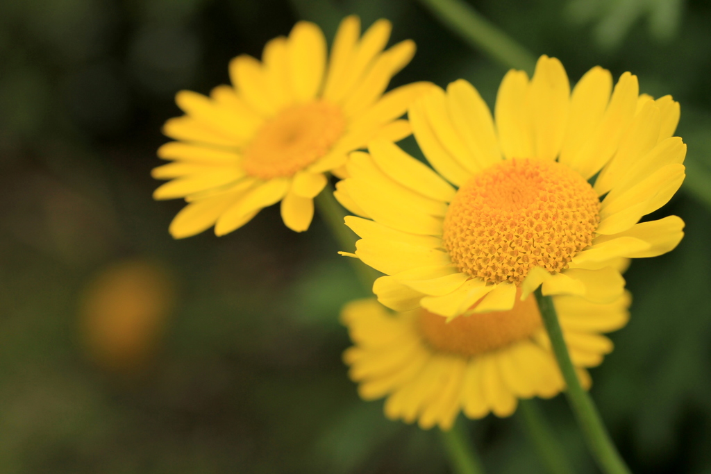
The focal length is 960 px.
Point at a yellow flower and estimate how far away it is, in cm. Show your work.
Location: (517, 193)
Edges: (358, 241), (685, 147)
Apparent span = √((685 − 358)² + (241 − 147)²) = 340 px
True span ≈ 3.7 cm
Depth = focal length × true span ÷ apparent span = 960 × 3.7 ÷ 340 = 10.4 cm
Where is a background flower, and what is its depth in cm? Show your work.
Location: (471, 357)
Edges: (350, 372), (625, 323)
Apparent span = √((625 − 350)² + (372 − 323)²) = 279 px
True span ≈ 3.7 cm
Depth = focal length × true span ÷ apparent span = 960 × 3.7 ÷ 279 = 12.7 cm
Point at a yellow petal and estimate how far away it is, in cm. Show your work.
Location: (608, 128)
Edges: (582, 176), (636, 77)
Apparent span = √((636 − 582)² + (176 − 77)²) = 113 px
True span ≈ 1.2 cm
Depth = focal length × true span ÷ apparent span = 960 × 1.2 ÷ 113 = 10.2 cm
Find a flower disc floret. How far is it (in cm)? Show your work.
Location: (521, 219)
Edges: (444, 242), (596, 197)
Apparent span = √((596 − 444)² + (242 − 197)²) = 159 px
True span ≈ 1.7 cm
Depth = focal length × true span ÷ apparent span = 960 × 1.7 ÷ 159 = 10.3 cm
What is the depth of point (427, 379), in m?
0.129
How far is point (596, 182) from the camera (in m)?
0.107
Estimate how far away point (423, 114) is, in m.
0.112
